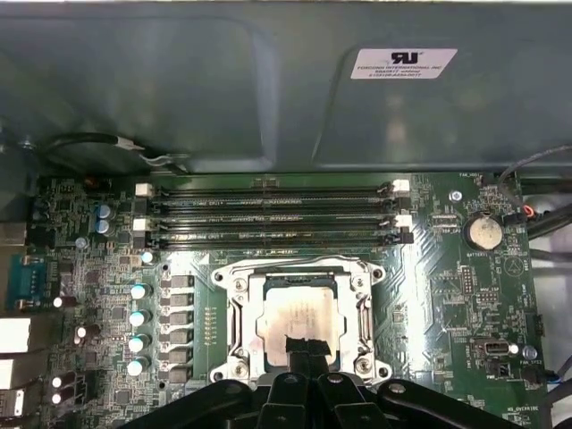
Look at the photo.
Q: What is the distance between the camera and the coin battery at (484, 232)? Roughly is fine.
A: Around 21 cm.
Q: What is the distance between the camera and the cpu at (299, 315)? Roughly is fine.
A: Around 20 cm.
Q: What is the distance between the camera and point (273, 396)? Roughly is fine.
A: Around 10 cm.
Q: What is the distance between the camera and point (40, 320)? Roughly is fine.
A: Around 19 cm.
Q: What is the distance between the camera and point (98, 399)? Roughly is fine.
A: Around 20 cm.
